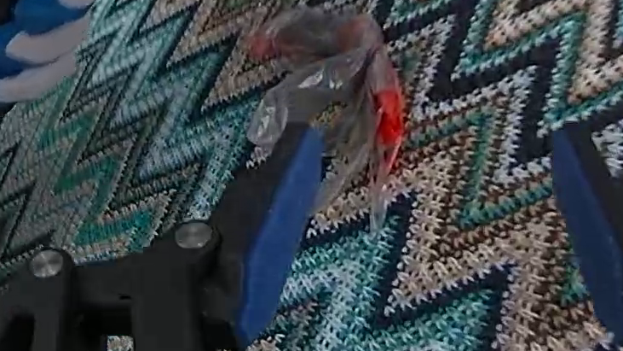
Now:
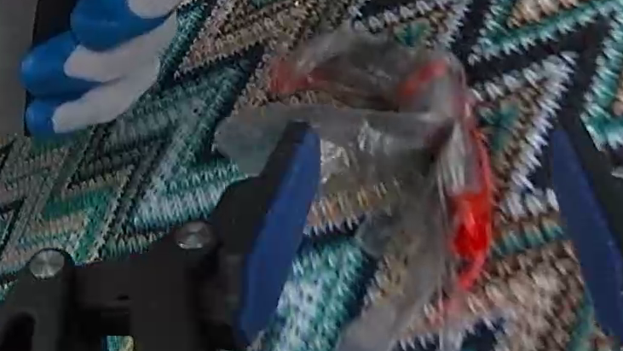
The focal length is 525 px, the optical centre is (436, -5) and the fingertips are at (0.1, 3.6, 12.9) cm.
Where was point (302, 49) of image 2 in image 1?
[267, 25]
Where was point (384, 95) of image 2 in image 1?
[329, 49]
